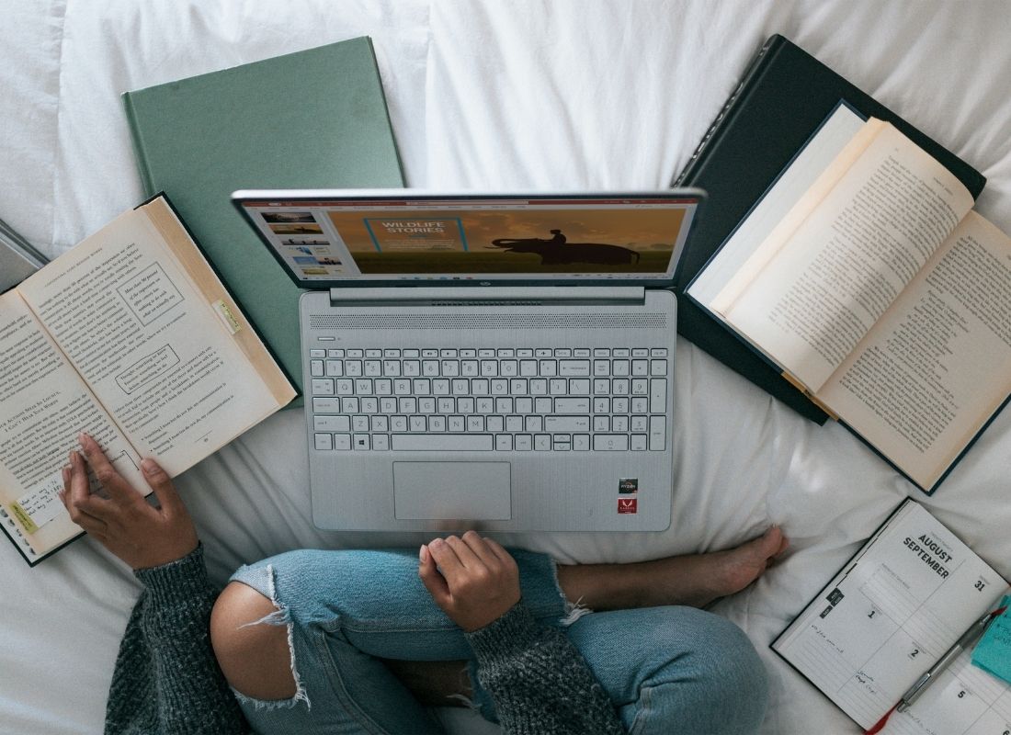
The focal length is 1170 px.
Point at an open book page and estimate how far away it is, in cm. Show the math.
Location: (150, 344)
Edges: (73, 249), (226, 441)
Span in the image = sqrt((226 - 73)**2 + (441 - 249)**2) = 246 px
True span ~ 23.9 cm
Distance = focal length * true span / span in the image = 1170 * 23.9 / 246 = 113.7 cm
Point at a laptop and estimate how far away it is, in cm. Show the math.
Location: (486, 355)
Edges: (235, 205), (673, 400)
Span in the image = sqrt((673 - 235)**2 + (400 - 205)**2) = 479 px
True span ~ 45.3 cm
Distance = focal length * true span / span in the image = 1170 * 45.3 / 479 = 110.6 cm
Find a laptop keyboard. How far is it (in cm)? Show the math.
Location: (487, 399)
Edges: (312, 399), (666, 399)
Span in the image = 666 - 312 = 354 px
True span ~ 33.8 cm
Distance = focal length * true span / span in the image = 1170 * 33.8 / 354 = 111.7 cm
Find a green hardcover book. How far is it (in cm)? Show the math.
Location: (265, 152)
Edges: (213, 265), (320, 47)
Span in the image = sqrt((320 - 213)**2 + (265 - 47)**2) = 243 px
True span ~ 23.8 cm
Distance = focal length * true span / span in the image = 1170 * 23.8 / 243 = 114.6 cm
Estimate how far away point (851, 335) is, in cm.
110.0
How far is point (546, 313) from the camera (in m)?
1.105
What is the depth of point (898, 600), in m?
1.147
